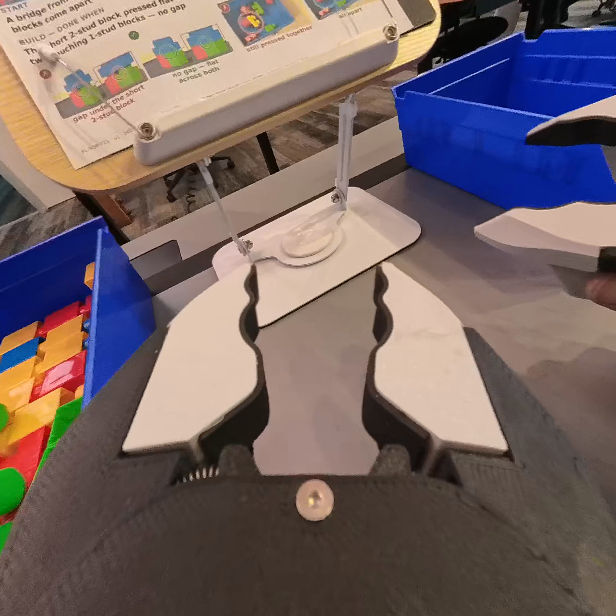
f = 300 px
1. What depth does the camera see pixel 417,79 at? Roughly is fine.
36 centimeters.
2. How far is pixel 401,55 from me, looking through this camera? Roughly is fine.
23 centimeters.
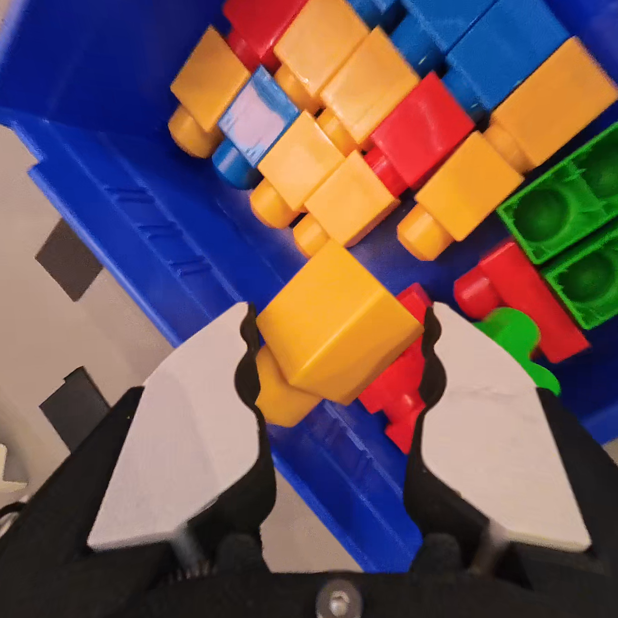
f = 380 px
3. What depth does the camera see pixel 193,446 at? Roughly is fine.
8 centimeters.
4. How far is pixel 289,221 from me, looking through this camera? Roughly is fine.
23 centimeters.
